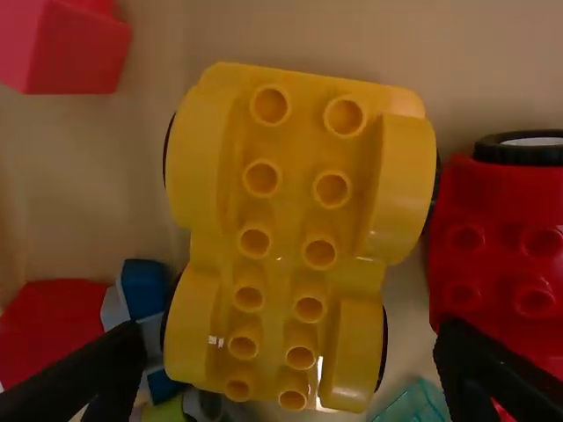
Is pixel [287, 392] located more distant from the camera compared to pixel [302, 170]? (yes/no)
yes
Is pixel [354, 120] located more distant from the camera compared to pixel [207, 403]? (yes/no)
no
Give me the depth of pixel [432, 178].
roughly 2.8 in
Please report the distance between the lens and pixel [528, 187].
roughly 2.9 in
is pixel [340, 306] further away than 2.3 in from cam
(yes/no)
yes
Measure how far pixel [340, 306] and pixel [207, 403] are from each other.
roughly 2.5 in
